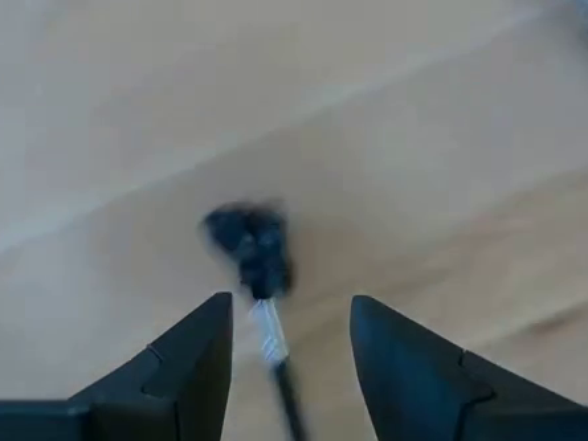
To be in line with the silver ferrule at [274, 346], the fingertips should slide 0.6 cm left.
